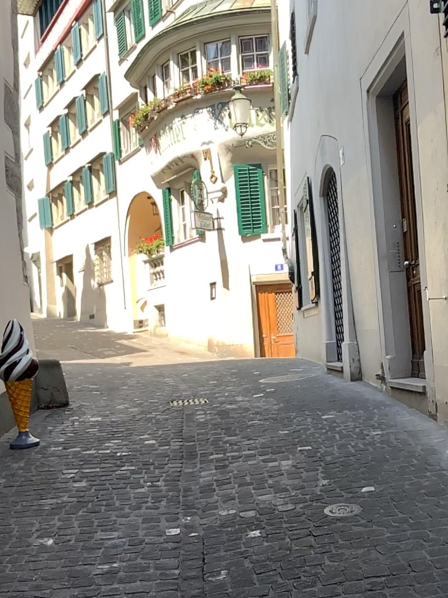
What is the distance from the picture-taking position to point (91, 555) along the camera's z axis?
11.8 feet

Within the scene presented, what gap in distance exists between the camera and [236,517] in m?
3.92

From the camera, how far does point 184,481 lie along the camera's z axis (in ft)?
15.2

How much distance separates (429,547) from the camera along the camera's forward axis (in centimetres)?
326

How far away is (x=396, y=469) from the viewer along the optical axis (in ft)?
14.6

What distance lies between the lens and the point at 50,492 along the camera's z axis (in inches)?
180

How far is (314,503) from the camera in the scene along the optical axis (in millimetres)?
4022

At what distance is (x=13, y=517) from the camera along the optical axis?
416 centimetres
